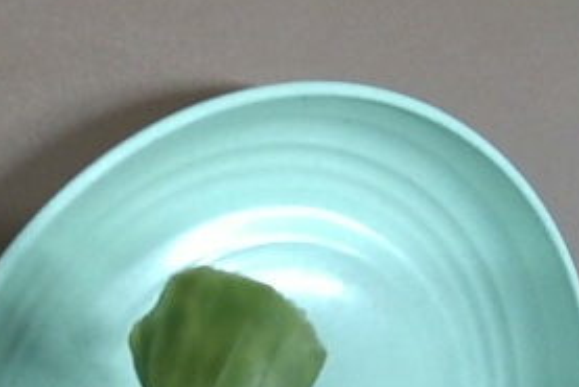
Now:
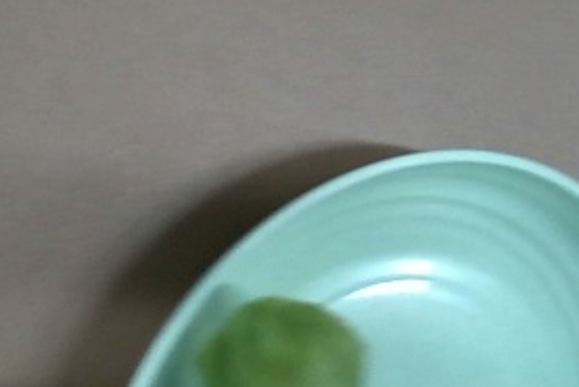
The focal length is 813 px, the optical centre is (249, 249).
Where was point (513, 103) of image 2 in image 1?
[405, 55]
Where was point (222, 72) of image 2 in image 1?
out of view
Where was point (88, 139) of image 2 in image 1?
out of view
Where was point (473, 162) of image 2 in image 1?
[357, 101]
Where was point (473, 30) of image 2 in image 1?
out of view
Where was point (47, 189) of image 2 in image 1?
out of view
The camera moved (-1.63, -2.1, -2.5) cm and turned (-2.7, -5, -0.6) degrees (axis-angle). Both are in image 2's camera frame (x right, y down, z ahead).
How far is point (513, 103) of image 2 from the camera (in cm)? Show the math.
Match in image 1: (405, 55)
Lens distortion: small
Without the rotation = (405, 55) rotated by (2.7, 5, 0.6) degrees = (485, 11)
Disparity in y = 11 − 103 = -92 px
Pixels from centre = 11 − 249 = -238 px
Depth = (focal length × move down − pixels from centre × move ahead) / disparity = (813 × (-2.1) − (-238) × (-2.5)) / (-92) = (-1707.3 − 595) / (-92) = -2302.3 / (-92) = 25.0 cm
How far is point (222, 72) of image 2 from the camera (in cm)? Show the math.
Match in image 1: out of view, so can't triangulate
Depth ≈ 21.1 cm
